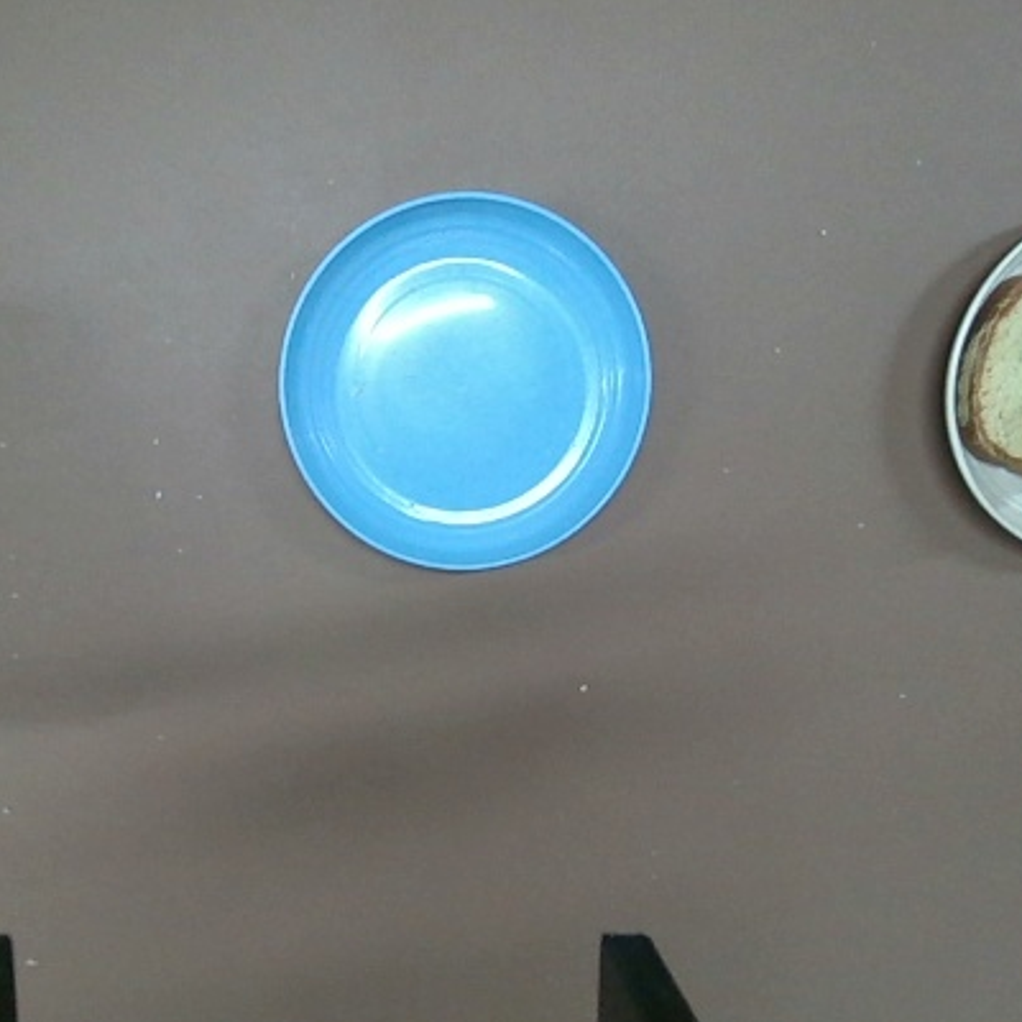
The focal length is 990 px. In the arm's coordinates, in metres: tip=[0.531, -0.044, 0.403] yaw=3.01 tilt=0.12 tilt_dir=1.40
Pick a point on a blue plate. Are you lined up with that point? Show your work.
Blue plate: at (463, 364)
Spot straight below the gripper: (359, 538)
Error right in the image ~ 0.059 m
Error up in the image ~ 0.096 m
Image right, in the arm's axes = (cos(yaw), sin(yaw)) = (cos(3.01), sin(3.01)) = (-0.991, 0.131)
Image up, in the arm's axes = (-sin(yaw), cos(yaw)) = (-0.131, -0.991)
Move = error right * image right + error up * image up = 0.059 * (-0.991, 0.131) + 0.096 * (-0.131, -0.991) = (-0.071, -0.087) m
Target = tip + move = (0.531, -0.044) + (-0.071, -0.087) = (0.460, -0.131) m
Length of the move = sqrt((-0.071)**2 + (-0.087)**2) = 0.112 m
Lined up (within 0.02 m)? 0.112 >= 0.02, so no
